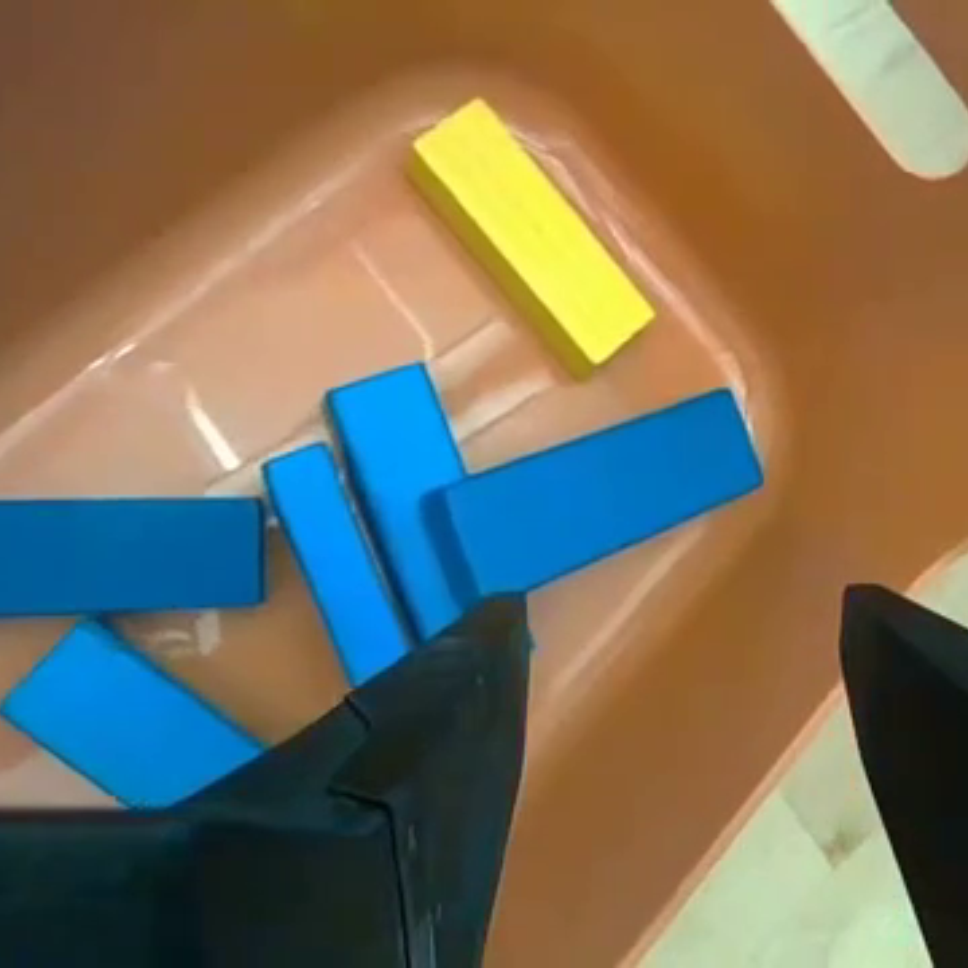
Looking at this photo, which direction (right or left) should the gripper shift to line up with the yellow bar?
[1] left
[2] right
[1] left
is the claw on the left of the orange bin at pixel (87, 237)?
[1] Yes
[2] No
[2] No
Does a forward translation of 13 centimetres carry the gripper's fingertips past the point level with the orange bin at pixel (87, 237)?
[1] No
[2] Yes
[2] Yes
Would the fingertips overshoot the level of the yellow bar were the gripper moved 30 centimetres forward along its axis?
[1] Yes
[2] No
[1] Yes
